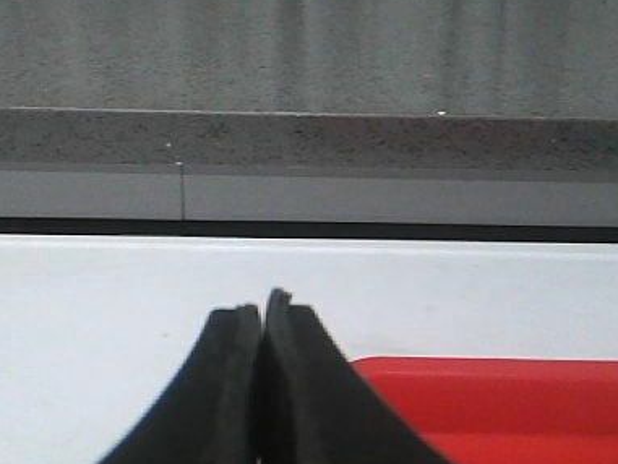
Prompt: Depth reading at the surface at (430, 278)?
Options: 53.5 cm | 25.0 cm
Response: 53.5 cm

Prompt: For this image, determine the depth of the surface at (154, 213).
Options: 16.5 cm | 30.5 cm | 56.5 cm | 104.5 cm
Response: 56.5 cm

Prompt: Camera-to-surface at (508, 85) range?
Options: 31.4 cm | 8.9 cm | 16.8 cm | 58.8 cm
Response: 58.8 cm

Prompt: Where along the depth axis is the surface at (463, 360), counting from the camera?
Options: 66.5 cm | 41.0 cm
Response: 41.0 cm

